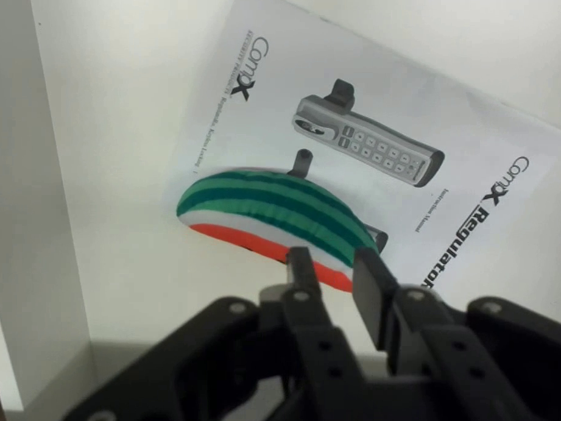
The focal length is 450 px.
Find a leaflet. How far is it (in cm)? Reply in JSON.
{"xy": [404, 109], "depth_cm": 26.9}
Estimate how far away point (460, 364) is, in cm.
9.2
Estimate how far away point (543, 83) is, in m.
0.26
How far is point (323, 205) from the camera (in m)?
0.26
